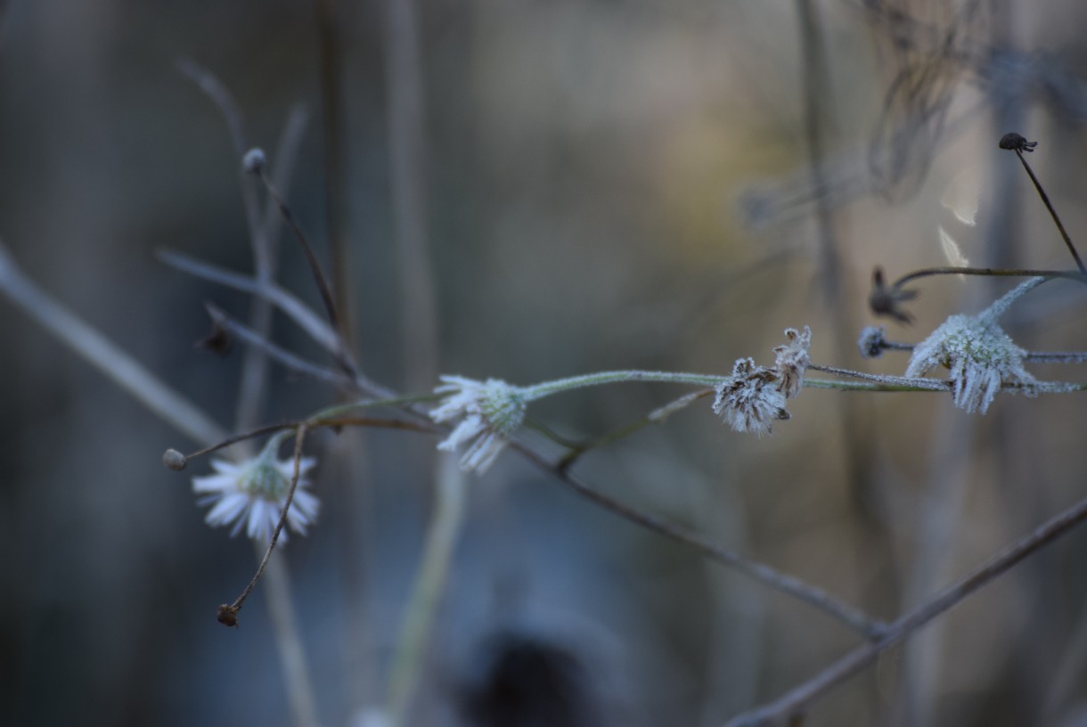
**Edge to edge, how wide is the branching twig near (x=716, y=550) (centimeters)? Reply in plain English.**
I'd say 0.2 centimetres.

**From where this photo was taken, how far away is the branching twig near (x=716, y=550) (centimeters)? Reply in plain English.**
Its depth is about 14.5 centimetres.

